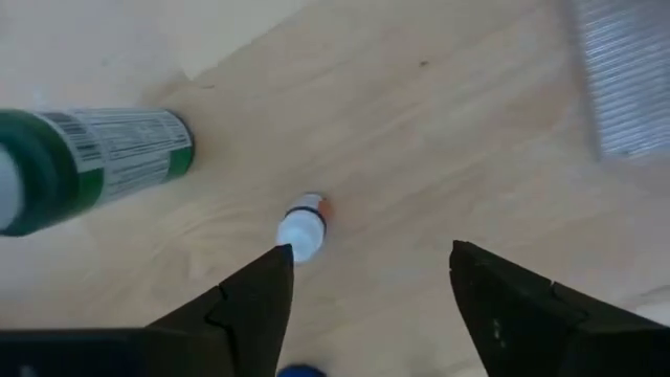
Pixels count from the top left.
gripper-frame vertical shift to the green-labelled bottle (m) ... 0.031 up
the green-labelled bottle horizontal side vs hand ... left
